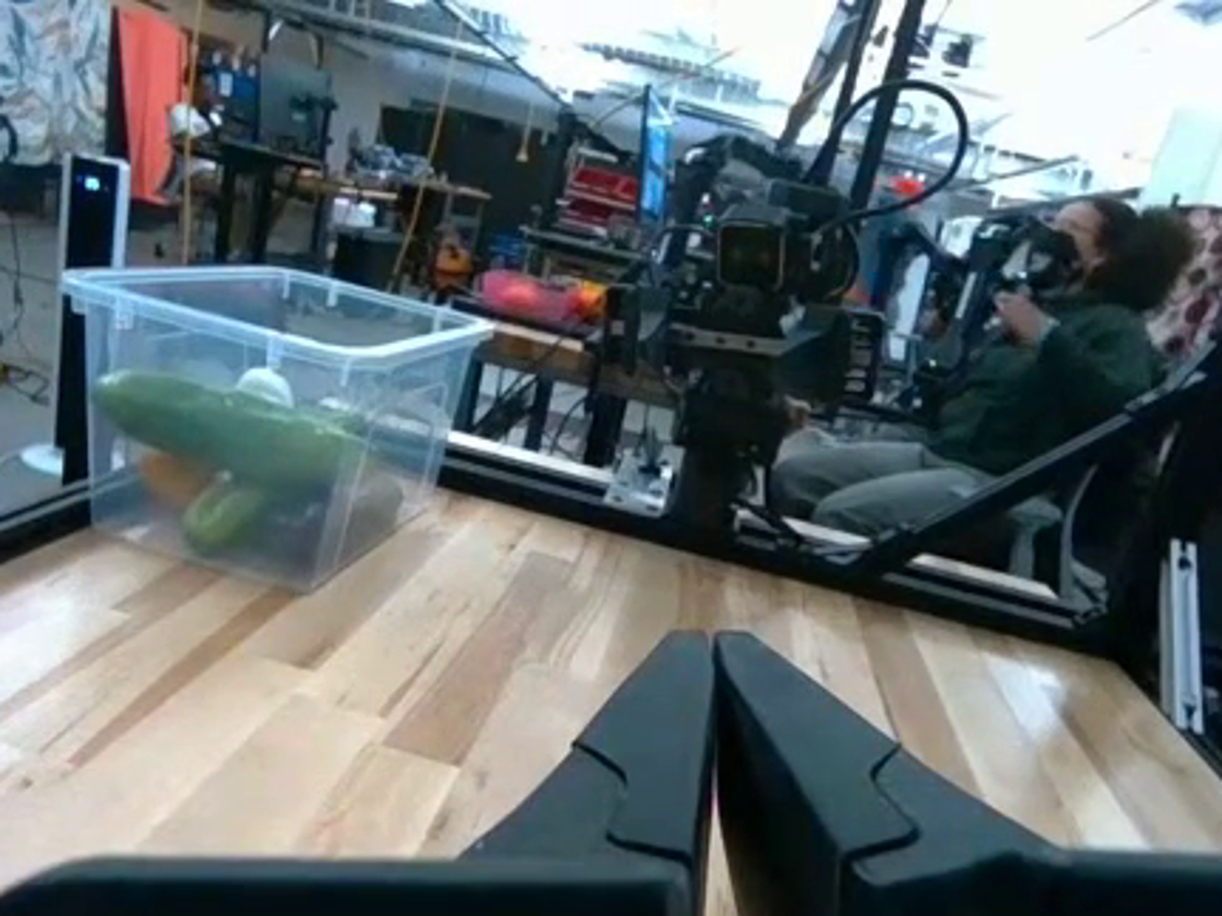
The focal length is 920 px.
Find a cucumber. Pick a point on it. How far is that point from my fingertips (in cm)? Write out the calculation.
Where the fingertips would meet: at (720, 679), depth ≈ 11.0 cm
Cucumber: at (279, 443), depth ≈ 51.3 cm
Forward = object depth - fingertip depth = 51.3 - 11.0 = 40.3 cm
Right of the fingertips ≈ -20.9 cm
Down from the fingertips ≈ -6.1 cm
Distance = √(forward² + right² + down²) = √(40.3² + (-20.9)² + (-6.1)²) = 45.8 cm
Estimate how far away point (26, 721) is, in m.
0.373
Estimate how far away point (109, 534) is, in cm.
55.0
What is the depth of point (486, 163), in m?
4.983
